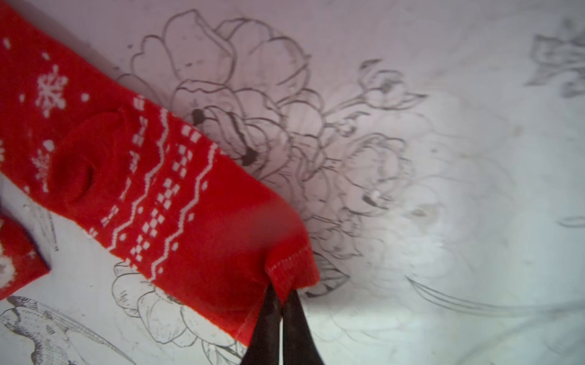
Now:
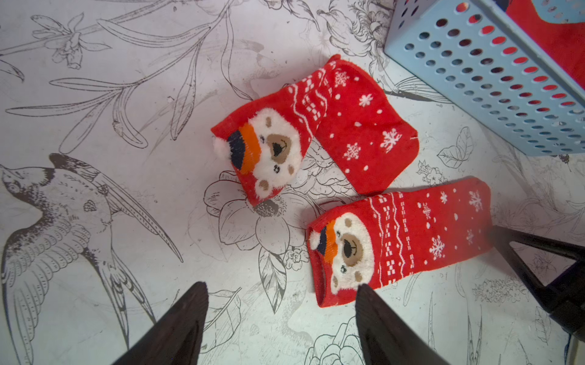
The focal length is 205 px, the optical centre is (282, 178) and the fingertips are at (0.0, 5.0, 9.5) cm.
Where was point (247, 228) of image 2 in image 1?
[175, 323]
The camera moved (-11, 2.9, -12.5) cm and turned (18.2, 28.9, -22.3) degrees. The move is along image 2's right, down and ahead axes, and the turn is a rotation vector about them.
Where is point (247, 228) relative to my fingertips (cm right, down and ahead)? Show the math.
Same point in image 1: (175, 323)
Lens distortion: small
With the camera's turn undone = (175, 323) rotated by (-18.2, -28.9, 22.3) degrees = (-393, 529)
Parallax in x = -393 - 247 = -640 px
Pixels from centre = -393 - 282 = -675 px
Depth = (focal length × move right - pixels from centre × move ahead) / parallax = (205 × (-11) - (-675) × (-12.5)) / (-640) = (-2255 - 8437.5) / (-640) = -10692.5 / (-640) = 16.7 cm
Right of the camera ≈ -2.9 cm
Down from the camera ≈ 3.8 cm
From the fingertips = (right, down, depth) - fingertips = (-2.9, 3.8, 16.7) - (0.0, 5.0, 9.5) = (-2.9, -1.2, 7.2) cm
If I closed now, would that point be between the fingertips? no
